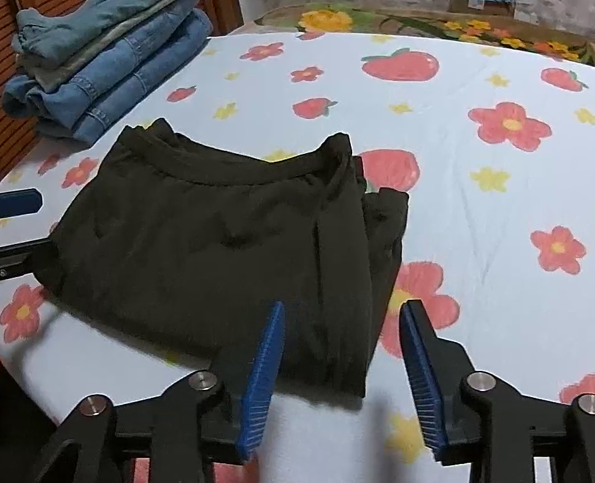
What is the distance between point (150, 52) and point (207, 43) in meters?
0.116

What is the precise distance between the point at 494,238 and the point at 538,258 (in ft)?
0.089

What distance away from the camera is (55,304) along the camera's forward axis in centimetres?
21.2

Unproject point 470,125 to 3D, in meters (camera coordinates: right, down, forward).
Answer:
(0.124, -0.083, 0.250)

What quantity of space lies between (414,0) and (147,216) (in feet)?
6.260

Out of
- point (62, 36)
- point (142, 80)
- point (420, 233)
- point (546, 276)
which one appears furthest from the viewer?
point (142, 80)

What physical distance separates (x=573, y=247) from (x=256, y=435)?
18.6 centimetres

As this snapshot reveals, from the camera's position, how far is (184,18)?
40.9 centimetres

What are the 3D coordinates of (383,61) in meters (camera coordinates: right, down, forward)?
(0.080, -0.173, 0.335)

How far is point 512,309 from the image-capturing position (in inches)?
6.22

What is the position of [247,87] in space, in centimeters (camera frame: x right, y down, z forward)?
(-5.1, -14.7, 35.0)

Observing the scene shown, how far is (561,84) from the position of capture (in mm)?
269

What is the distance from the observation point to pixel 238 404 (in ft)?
0.252

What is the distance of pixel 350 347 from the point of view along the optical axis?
0.487 ft

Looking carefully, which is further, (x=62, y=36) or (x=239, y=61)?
(x=239, y=61)

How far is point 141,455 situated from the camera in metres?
0.071

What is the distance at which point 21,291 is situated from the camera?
0.226 m

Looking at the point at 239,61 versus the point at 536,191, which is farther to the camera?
the point at 239,61

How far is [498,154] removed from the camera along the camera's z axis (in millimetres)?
225

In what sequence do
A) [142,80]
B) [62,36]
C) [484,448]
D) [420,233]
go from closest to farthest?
[484,448] → [420,233] → [62,36] → [142,80]

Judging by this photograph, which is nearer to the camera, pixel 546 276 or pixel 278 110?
pixel 546 276

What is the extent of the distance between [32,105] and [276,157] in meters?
0.290

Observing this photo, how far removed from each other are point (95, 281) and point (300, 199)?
0.126 meters
